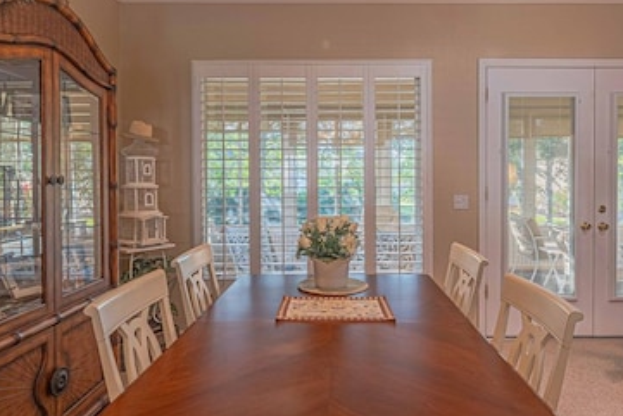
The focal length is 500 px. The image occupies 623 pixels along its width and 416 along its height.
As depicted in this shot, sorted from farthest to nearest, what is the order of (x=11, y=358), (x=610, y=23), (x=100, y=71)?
1. (x=610, y=23)
2. (x=100, y=71)
3. (x=11, y=358)

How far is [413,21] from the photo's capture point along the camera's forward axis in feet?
11.8

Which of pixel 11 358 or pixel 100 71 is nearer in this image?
pixel 11 358

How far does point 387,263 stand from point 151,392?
102 inches

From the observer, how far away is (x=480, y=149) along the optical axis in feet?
11.9

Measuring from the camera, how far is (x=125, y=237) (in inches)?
133

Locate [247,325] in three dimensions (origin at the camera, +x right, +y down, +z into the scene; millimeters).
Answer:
(-221, 412, 1796)

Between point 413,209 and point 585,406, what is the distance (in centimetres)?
162

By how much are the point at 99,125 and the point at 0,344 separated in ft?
3.85

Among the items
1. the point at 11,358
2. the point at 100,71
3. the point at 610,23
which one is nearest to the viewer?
the point at 11,358

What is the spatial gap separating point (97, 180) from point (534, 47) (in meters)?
3.11

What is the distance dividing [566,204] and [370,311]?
96.4 inches

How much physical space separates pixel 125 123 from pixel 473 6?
2.73m

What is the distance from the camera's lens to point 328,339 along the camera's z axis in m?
1.64

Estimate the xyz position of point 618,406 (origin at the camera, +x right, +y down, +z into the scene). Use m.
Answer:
(1.70, 1.09, 2.70)

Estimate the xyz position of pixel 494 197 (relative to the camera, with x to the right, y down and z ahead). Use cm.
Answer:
(138, -8, 365)

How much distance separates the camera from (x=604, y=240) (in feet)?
11.9

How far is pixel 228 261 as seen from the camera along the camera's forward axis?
373 centimetres

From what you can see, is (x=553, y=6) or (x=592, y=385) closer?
(x=592, y=385)

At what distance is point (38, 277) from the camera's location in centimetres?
209

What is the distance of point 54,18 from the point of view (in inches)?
81.8

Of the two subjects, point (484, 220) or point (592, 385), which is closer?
point (592, 385)

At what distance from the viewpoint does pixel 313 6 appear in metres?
3.60
